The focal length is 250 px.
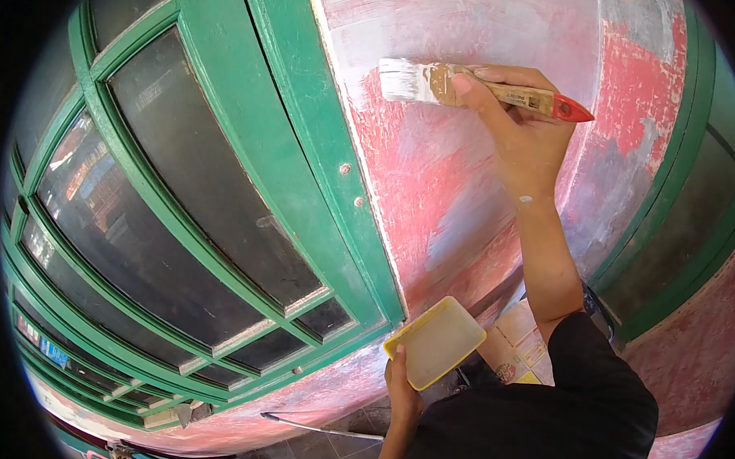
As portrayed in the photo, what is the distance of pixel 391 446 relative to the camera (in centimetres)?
30.7

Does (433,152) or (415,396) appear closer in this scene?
(433,152)

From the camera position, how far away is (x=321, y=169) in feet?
0.837

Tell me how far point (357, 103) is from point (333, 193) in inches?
4.13

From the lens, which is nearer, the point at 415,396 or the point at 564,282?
the point at 564,282

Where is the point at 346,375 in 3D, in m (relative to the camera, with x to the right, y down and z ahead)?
(-0.072, 0.453, 0.681)

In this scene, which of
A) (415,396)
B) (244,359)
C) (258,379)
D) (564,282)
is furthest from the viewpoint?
(258,379)

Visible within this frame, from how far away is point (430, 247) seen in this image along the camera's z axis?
1.456 feet

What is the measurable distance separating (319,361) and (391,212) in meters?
0.421

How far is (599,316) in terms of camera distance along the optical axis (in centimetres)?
46.1

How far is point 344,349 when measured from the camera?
0.559 meters

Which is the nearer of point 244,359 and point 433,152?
point 433,152

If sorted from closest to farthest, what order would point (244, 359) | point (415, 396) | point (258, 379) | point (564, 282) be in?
1. point (564, 282)
2. point (415, 396)
3. point (244, 359)
4. point (258, 379)

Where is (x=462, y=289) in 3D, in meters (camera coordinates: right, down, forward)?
(0.268, 0.172, 0.663)

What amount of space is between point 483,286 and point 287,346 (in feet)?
2.050

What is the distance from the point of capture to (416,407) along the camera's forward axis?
0.340 meters

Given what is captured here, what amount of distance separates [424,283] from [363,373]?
0.450 m

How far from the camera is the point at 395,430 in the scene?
1.050 ft

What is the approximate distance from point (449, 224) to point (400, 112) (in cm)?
24.0

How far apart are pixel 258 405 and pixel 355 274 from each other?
0.574 meters

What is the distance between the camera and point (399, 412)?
0.327 meters

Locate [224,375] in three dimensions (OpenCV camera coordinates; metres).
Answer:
(-0.337, 0.332, 0.434)

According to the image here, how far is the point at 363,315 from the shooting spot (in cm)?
51.3
